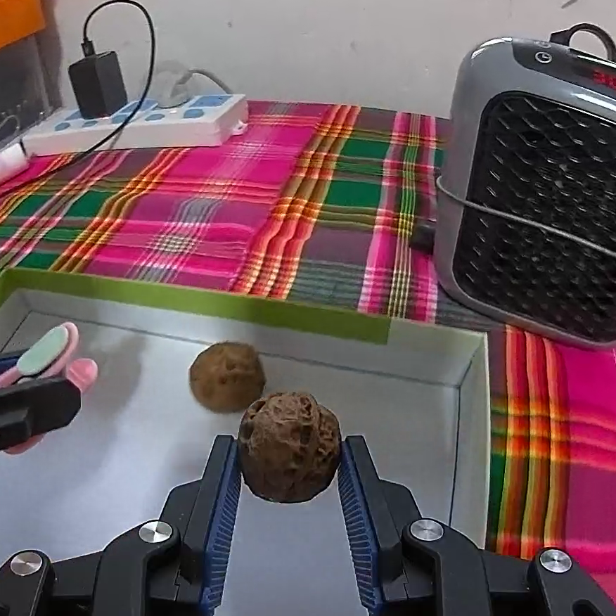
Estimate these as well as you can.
When pixel columns are numbered from the right, which object has the smaller column index, the brown wrinkled walnut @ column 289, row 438 or the grey heater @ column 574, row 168?
A) the grey heater B) the brown wrinkled walnut

A

Suppose the image is cut in two down the middle and only the right piece is saved. Is the grey heater in the saved piece?
A) no B) yes

B

